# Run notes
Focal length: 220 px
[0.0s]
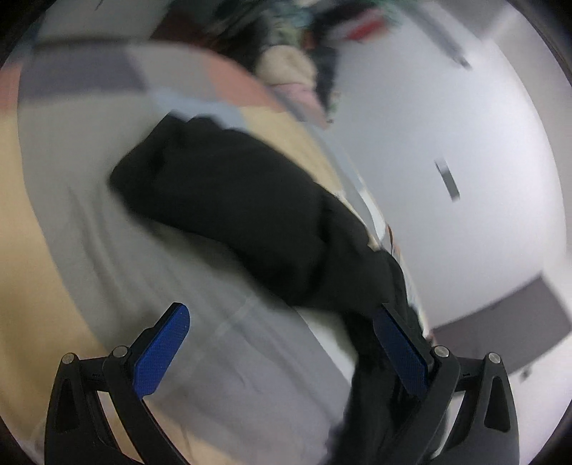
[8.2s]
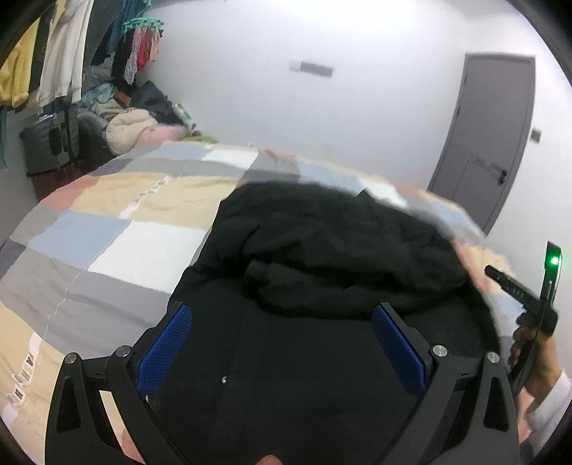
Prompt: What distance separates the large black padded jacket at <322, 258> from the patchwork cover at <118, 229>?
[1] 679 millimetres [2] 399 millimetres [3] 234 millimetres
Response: 2

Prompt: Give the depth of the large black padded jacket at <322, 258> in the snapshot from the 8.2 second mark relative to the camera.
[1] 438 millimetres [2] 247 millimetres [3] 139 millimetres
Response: 2

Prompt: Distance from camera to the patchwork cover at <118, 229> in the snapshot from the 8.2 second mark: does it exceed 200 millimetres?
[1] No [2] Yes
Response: 2

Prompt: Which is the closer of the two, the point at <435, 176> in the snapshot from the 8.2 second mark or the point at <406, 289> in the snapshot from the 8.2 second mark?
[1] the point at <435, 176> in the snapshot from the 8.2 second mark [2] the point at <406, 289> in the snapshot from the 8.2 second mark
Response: 2

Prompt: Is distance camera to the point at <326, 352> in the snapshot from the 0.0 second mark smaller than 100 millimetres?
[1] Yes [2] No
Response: 2

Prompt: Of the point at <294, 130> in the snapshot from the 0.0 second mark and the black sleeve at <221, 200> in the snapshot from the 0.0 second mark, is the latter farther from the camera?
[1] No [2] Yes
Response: 1

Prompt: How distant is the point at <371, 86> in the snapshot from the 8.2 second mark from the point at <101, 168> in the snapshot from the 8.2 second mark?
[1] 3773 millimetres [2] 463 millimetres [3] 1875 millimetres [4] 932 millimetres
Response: 3

